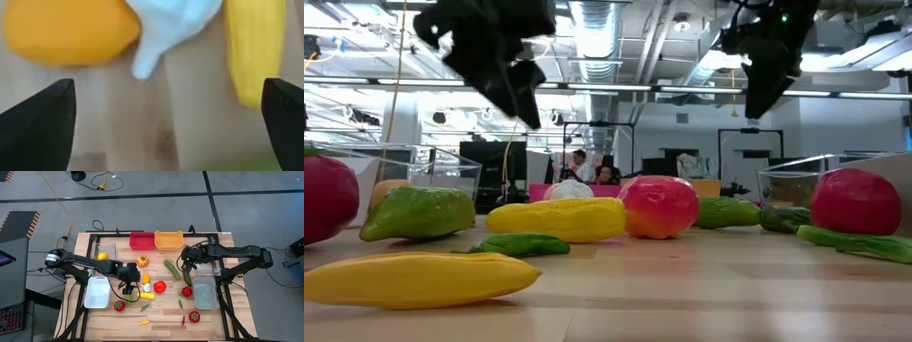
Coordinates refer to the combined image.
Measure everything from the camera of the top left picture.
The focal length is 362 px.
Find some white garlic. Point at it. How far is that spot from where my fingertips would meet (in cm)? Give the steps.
Where the fingertips would meet: pixel (169, 98), depth ≈ 11.0 cm
White garlic: pixel (171, 2), depth ≈ 18.2 cm
Ahead = object depth - fingertip depth = 18.2 - 11.0 = 7.2 cm
Right of the fingertips ≈ 0.8 cm
Down from the fingertips ≈ -3.5 cm
Distance = √(ahead² + right² + down²) = √(7.2² + 0.8² + (-3.5)²) = 8.0 cm
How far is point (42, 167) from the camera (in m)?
0.08
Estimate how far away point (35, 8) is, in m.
0.19
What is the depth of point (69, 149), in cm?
9.8
